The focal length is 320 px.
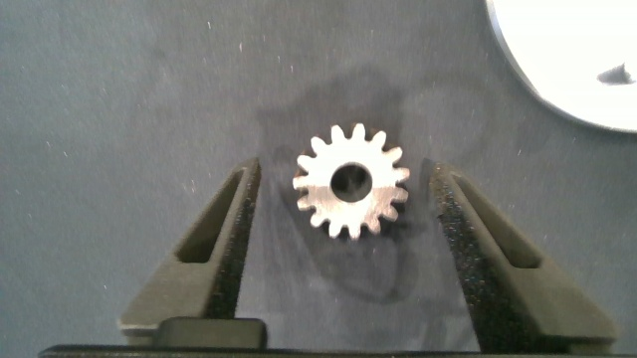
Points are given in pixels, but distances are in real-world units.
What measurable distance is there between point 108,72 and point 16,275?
0.350 feet

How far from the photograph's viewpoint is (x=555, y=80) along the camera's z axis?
0.127m

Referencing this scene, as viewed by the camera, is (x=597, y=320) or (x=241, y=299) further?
(x=241, y=299)

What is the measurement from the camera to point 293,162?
5.48 inches

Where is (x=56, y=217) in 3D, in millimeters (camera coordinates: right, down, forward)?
(-118, 17, 144)

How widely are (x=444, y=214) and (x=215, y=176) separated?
9.4 centimetres

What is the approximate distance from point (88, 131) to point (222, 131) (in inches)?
2.28

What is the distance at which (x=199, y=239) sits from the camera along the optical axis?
85mm

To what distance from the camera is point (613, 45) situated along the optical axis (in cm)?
12.4

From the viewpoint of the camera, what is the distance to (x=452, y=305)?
153mm

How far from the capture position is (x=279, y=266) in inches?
5.86

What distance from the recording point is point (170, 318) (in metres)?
0.063

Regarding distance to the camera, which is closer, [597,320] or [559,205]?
[597,320]

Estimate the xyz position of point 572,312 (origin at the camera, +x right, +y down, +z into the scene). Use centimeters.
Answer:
(5.3, 2.8, 6.6)

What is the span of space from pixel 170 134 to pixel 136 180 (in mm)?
26

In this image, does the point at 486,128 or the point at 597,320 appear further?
the point at 486,128

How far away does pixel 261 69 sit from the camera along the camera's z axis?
13.2 cm

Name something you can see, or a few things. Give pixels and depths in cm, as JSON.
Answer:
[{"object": "small silvery toothed spur gear", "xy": [350, 186], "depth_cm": 13.1}]
